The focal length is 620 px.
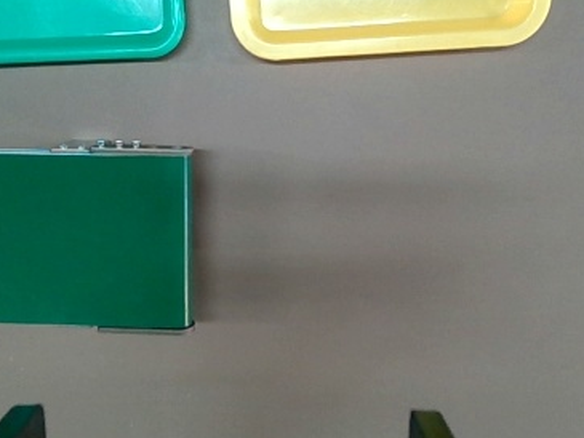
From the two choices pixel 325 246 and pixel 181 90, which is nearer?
pixel 181 90

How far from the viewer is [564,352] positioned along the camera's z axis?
2.012 ft

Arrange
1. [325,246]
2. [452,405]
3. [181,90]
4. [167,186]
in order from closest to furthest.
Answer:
[167,186], [181,90], [325,246], [452,405]

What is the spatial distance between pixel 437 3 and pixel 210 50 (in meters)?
0.201

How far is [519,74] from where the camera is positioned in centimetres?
54.7

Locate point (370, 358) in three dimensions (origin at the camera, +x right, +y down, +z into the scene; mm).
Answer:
(76, 137, 613)

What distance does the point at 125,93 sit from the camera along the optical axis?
0.549 m

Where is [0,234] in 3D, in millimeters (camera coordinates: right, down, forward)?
(-243, 13, 507)

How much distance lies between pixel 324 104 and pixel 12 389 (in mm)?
419

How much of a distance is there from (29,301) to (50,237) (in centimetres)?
6.0

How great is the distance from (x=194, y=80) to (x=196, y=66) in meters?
0.013

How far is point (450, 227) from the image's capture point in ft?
1.908

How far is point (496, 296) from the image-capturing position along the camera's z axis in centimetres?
59.8

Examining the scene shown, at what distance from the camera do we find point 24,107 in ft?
1.807

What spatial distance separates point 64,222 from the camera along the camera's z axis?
50.7cm

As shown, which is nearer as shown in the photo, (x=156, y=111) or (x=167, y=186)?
(x=167, y=186)

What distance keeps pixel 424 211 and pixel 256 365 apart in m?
0.221

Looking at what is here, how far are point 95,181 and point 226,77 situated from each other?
0.147 m

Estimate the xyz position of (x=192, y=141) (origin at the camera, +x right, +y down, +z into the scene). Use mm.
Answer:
(-90, -71, 559)

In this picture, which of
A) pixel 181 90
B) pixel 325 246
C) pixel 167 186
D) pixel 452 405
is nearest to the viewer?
pixel 167 186

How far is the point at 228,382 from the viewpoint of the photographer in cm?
61.8

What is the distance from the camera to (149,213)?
508mm

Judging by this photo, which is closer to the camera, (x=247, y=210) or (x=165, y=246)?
(x=165, y=246)
